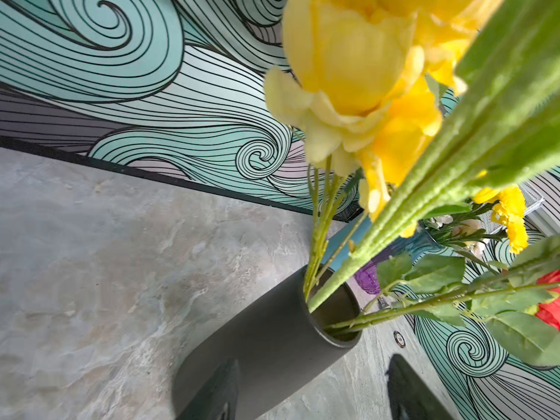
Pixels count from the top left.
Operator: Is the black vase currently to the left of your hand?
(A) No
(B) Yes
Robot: B
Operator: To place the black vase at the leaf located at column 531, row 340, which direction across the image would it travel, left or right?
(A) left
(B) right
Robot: B
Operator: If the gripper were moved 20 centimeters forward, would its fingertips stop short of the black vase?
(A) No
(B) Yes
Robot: A
